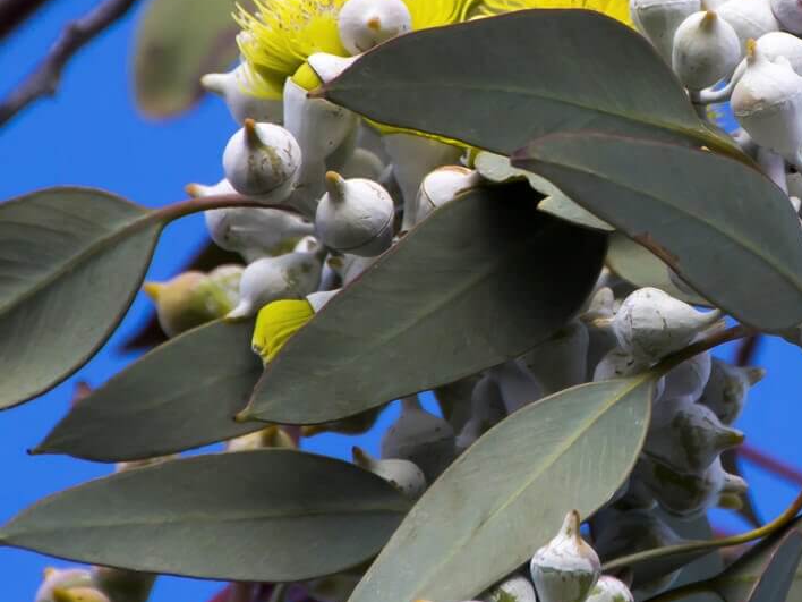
The glossy green leaf at <520, 81> — depth?
The depth is 39.9 centimeters.

